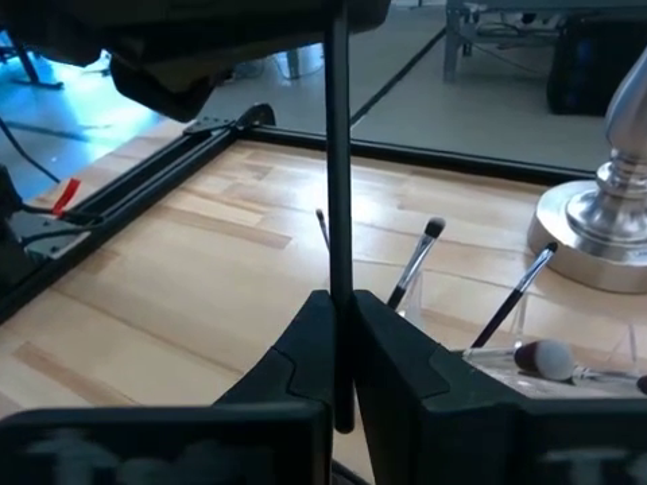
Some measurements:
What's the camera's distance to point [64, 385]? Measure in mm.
around 348mm
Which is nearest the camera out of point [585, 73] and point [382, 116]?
point [585, 73]
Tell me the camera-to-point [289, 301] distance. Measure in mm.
around 401mm
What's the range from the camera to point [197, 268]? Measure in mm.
around 447mm
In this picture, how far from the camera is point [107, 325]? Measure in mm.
around 396mm
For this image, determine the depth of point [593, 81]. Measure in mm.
around 2321mm
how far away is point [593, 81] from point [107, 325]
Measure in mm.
around 2676mm
